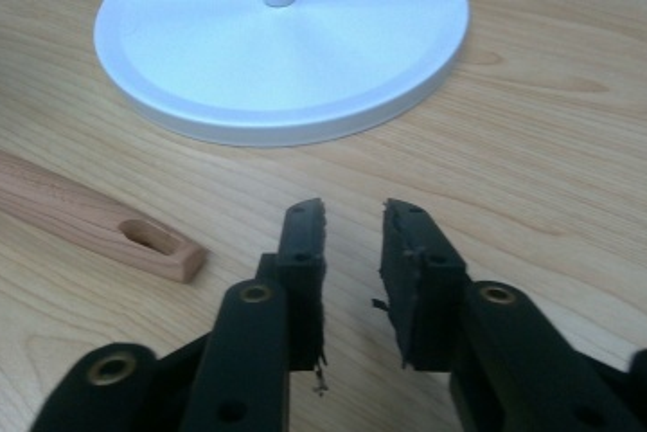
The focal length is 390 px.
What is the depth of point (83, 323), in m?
0.137
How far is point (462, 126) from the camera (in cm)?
18.0
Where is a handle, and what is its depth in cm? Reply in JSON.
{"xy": [27, 191], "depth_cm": 14.3}
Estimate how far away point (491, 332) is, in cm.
6.2
